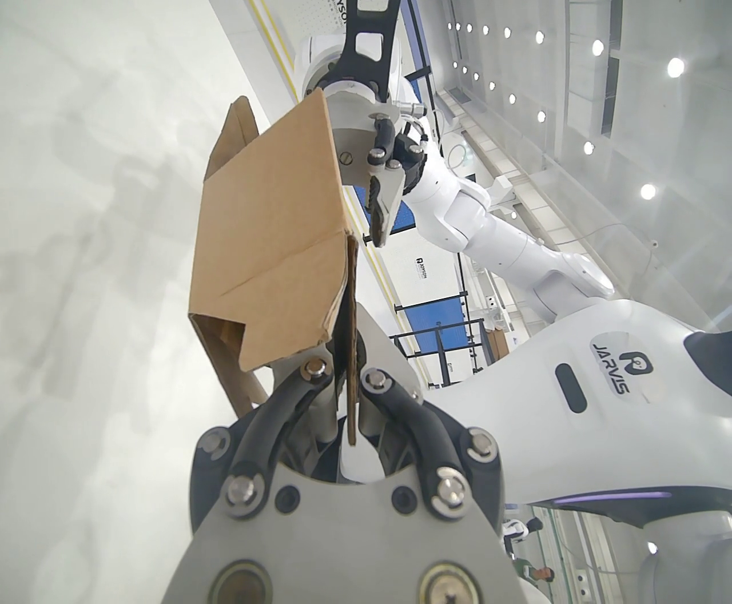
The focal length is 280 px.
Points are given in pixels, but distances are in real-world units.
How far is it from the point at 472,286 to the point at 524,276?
13.629 feet

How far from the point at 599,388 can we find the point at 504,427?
0.138 metres

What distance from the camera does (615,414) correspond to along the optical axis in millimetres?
299

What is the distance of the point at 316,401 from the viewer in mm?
85

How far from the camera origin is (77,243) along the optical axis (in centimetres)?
20.1

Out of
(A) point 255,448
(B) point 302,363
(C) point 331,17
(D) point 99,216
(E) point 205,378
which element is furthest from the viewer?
(C) point 331,17

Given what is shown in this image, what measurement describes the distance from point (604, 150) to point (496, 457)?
565.6 centimetres

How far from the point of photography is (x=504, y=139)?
18.100ft

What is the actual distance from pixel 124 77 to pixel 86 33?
0.048m

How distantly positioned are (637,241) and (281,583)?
5.542 m

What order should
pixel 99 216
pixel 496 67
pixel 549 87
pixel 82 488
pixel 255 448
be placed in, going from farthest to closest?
pixel 496 67
pixel 549 87
pixel 99 216
pixel 82 488
pixel 255 448

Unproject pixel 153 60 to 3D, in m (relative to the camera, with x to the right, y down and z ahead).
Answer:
(-0.234, -0.293, 0.297)

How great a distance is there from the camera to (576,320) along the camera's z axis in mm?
405

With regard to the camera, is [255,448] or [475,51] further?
[475,51]

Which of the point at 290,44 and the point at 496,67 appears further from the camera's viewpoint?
the point at 496,67

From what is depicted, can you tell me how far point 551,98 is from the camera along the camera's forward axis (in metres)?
4.195

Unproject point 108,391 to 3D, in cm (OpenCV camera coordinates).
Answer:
(-18.7, 6.6, 20.3)

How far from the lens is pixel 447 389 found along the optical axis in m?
0.543

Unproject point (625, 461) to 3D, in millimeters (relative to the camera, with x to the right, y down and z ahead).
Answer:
(315, 176, 285)

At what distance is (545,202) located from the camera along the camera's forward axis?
5.021 meters

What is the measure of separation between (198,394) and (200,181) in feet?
0.858

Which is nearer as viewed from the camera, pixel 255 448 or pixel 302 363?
pixel 255 448

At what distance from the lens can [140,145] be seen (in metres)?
0.269
